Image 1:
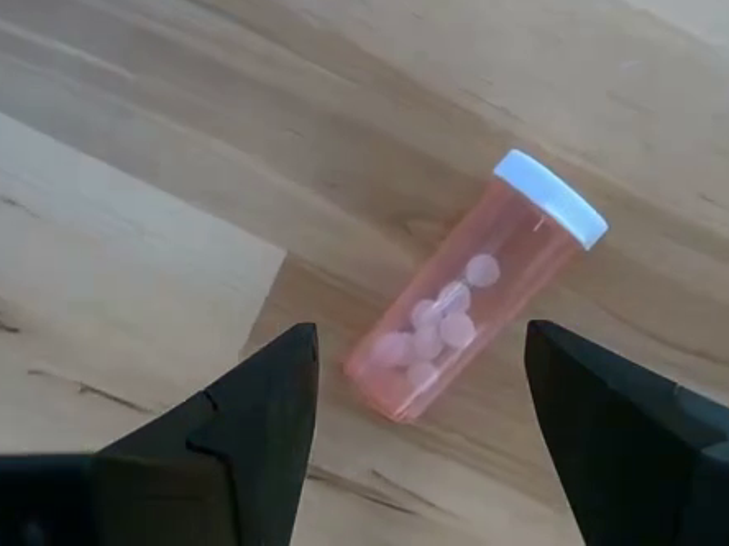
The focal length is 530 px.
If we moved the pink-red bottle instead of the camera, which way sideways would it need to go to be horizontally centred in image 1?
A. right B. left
B
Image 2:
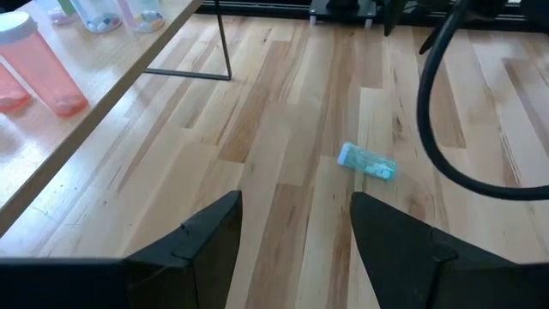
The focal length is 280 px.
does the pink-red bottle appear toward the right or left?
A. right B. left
B
